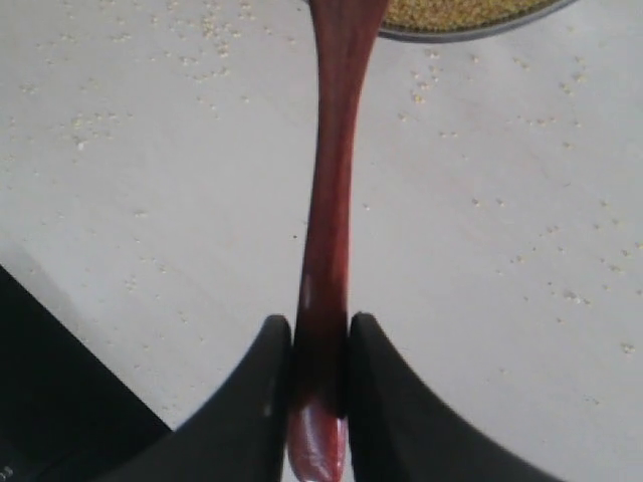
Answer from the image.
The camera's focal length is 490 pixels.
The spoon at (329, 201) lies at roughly 114mm from the camera.
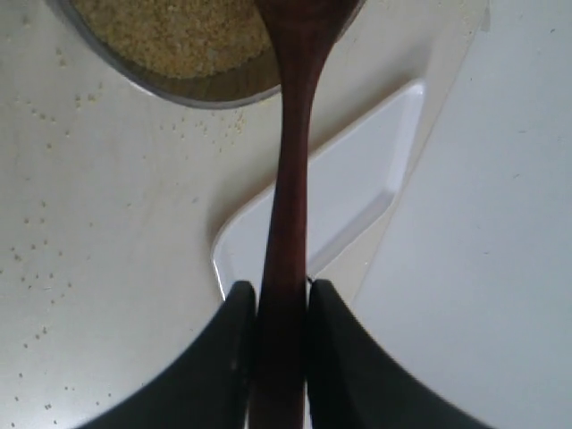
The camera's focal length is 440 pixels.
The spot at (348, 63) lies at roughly 321mm from the camera.
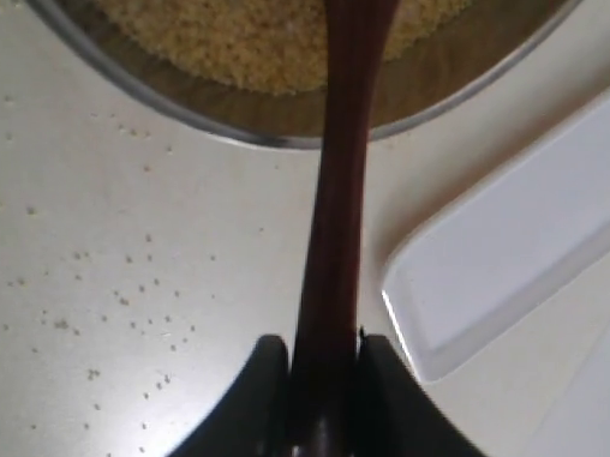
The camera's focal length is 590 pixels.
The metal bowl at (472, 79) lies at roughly 132mm from the camera.
